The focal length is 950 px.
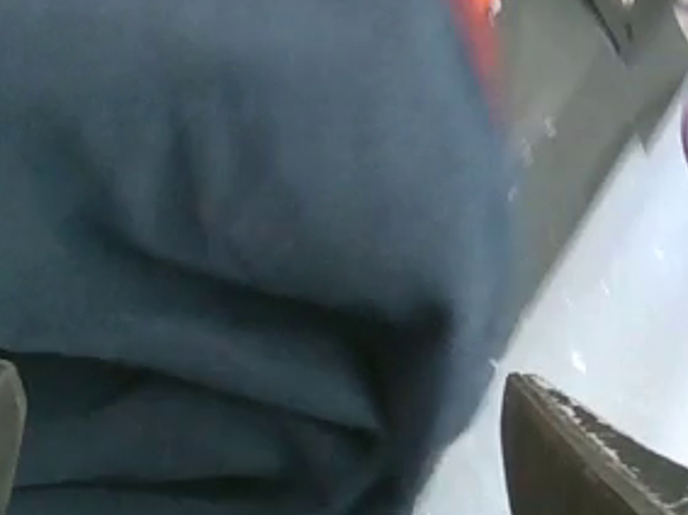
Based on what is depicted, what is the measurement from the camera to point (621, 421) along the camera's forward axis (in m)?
0.482

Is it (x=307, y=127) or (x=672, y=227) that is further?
(x=672, y=227)

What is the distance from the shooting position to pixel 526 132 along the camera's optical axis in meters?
0.424

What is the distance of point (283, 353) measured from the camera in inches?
6.65

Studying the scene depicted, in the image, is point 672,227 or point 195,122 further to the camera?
point 672,227

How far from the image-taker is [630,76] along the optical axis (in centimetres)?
47.0

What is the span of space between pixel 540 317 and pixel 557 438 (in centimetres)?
32.7

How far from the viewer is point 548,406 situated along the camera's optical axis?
123mm

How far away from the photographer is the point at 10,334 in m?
0.169

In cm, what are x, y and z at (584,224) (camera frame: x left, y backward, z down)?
(-11.4, -45.3, -1.6)

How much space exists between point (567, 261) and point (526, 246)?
0.099 feet

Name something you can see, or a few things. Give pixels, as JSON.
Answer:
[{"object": "cloth", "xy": [76, 173]}]

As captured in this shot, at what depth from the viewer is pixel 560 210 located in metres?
0.441

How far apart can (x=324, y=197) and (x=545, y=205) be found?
0.296 metres

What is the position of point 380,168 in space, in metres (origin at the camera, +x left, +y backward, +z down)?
(-0.006, -0.156, -0.015)

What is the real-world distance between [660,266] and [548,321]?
0.092 m

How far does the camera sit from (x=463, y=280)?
0.160 meters
